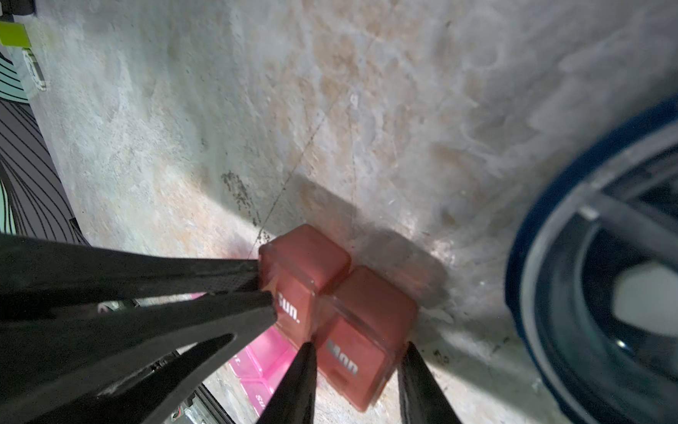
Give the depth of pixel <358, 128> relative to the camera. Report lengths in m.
0.081
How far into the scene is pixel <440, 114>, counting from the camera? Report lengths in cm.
6.6
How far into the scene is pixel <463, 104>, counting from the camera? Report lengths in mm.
62
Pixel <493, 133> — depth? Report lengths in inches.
2.4
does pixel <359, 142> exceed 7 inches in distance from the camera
Nope
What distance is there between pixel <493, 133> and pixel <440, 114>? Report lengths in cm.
1.4
